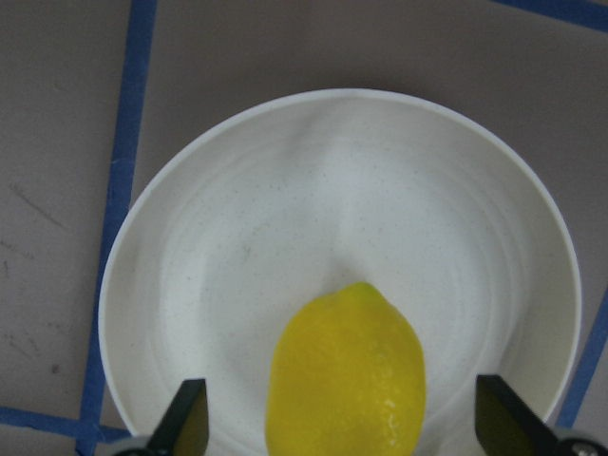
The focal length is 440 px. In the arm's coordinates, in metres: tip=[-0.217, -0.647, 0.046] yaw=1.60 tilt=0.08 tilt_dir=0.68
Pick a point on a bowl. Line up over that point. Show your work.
Bowl: pixel (317, 192)
Spot straight below the gripper: (338, 388)
Error right in the image ≈ -0.003 m
Error up in the image ≈ 0.068 m
Image right, in the arm's axes = (cos(yaw), sin(yaw)) = (cos(1.60), sin(1.60)) = (-0.029, 1.000)
Image up, in the arm's axes = (-sin(yaw), cos(yaw)) = (-1.000, -0.029)
Move = error right * image right + error up * image up = -0.003 * (-0.029, 1.000) + 0.068 * (-1.000, -0.029) = (-0.068, -0.005) m
Target = tip + move = (-0.217, -0.647) + (-0.068, -0.005) = (-0.285, -0.652) m
Length of the move = sqrt((-0.068)^2 + (-0.005)^2) = 0.068 m
Lined up before moving (within 0.02 m)? 0.068 >= 0.02, so no
